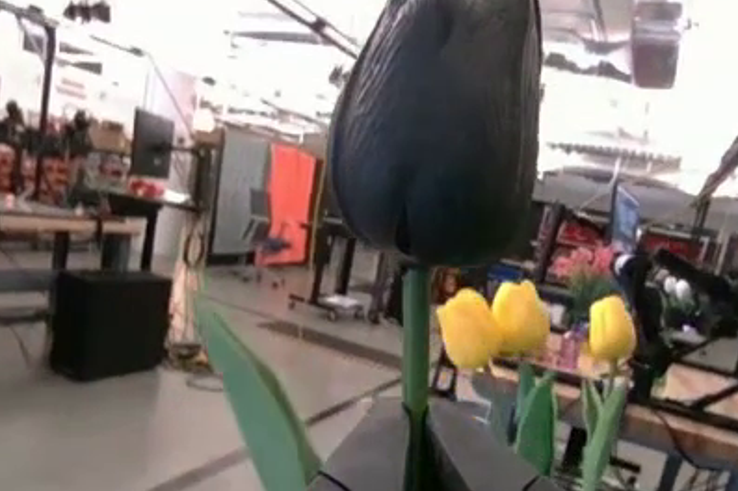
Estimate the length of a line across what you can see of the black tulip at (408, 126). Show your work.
Physical span ≈ 3.3 cm
Opposite edges: (329, 126), (538, 126)
Span in pixels = 538 − 329 = 209 px
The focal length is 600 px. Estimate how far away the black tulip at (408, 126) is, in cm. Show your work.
Depth = focal length × physical span ÷ span in pixels = 600 × 3.3 ÷ 209 = 9.5 cm
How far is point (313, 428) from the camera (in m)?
3.340
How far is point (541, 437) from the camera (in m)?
0.372
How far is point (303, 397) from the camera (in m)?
3.823
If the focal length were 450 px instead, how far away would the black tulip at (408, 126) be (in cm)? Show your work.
Depth = focal length × physical span ÷ span in pixels = 450 × 3.3 ÷ 209 = 7.1 cm
